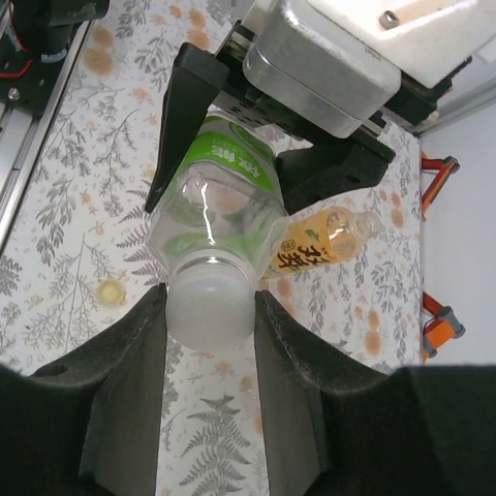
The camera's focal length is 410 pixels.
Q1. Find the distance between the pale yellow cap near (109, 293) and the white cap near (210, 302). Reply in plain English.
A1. From the pale yellow cap near (109, 293) to the white cap near (210, 302) it is 0.360 m.

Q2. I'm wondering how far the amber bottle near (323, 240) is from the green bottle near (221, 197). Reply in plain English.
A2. Taking depth into account, the green bottle near (221, 197) and the amber bottle near (323, 240) are 0.285 m apart.

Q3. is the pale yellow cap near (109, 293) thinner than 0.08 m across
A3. yes

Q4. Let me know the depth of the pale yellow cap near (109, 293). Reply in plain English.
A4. The pale yellow cap near (109, 293) sits 0.476 m from the camera.

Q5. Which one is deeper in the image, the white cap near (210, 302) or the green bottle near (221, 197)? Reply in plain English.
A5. Looking at the green bottle near (221, 197) and the white cap near (210, 302), the one further back is the green bottle.

